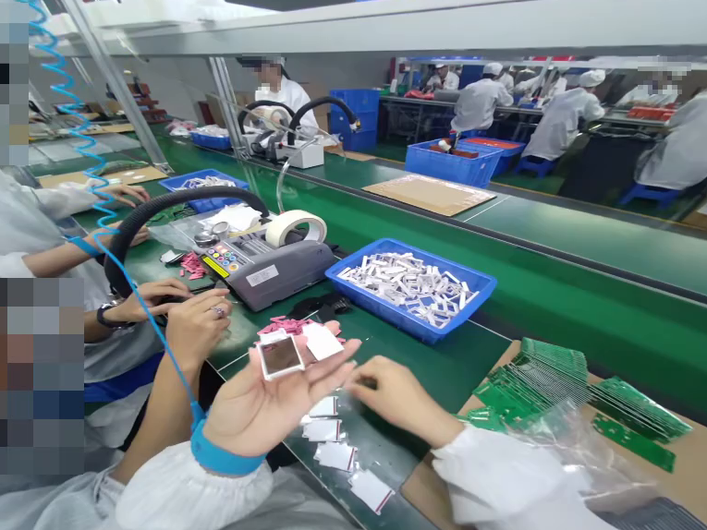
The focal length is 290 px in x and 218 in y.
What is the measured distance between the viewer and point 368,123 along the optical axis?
387.7cm

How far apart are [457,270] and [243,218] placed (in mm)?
435

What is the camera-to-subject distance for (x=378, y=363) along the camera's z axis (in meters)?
0.35

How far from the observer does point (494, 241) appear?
2.387 ft

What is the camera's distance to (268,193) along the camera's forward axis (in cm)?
159.0

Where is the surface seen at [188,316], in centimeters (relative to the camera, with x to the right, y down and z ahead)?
(-21.3, 8.8, 37.2)

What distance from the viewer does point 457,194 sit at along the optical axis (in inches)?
37.80

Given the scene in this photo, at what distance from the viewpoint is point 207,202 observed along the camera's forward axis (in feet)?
2.72

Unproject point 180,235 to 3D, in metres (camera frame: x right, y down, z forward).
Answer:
(-0.427, -0.095, 0.716)

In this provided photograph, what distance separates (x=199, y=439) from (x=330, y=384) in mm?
114

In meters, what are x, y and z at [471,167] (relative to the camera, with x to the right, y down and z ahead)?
(0.759, -0.837, 1.869)

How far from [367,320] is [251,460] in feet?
1.02

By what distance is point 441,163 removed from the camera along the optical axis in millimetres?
1992

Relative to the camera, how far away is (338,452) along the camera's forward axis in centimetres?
32.2

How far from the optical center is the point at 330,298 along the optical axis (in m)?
0.53

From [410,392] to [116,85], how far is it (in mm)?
1371
